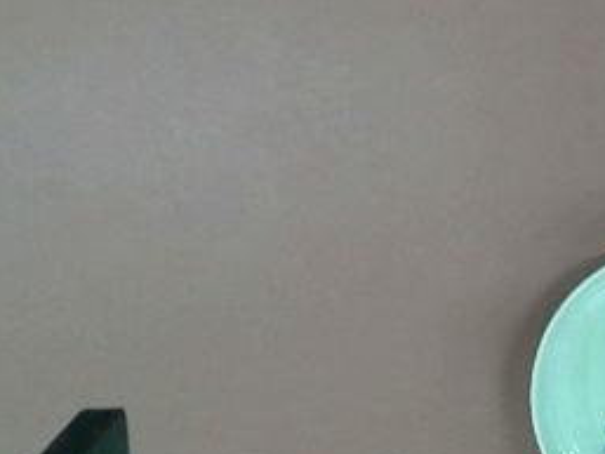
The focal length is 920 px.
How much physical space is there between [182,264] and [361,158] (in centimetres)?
14.5

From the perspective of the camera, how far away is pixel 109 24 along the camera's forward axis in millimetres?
661

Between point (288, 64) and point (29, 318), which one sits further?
point (29, 318)

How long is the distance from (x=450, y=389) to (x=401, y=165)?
15.7cm

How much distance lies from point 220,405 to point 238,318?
0.061 meters

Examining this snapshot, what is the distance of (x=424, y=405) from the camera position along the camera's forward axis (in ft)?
2.097

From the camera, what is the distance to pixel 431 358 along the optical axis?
2.086 ft

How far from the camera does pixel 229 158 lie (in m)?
0.652

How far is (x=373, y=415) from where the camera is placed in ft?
2.120

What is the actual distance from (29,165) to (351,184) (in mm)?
228

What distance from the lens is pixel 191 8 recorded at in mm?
649

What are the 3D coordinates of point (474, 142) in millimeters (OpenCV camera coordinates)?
(119, -58, 620)

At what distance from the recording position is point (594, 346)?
0.609 meters

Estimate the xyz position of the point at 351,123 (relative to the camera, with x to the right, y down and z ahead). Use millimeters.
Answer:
(35, -72, 634)

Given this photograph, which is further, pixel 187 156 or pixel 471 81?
pixel 187 156

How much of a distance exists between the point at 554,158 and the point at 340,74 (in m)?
0.160

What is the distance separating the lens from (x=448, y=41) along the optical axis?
61.8 centimetres

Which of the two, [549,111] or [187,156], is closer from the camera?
[549,111]

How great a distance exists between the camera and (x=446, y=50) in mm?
619

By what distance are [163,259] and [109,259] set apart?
3.8cm

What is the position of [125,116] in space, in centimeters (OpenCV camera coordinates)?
(-12.1, -7.9, 66.3)
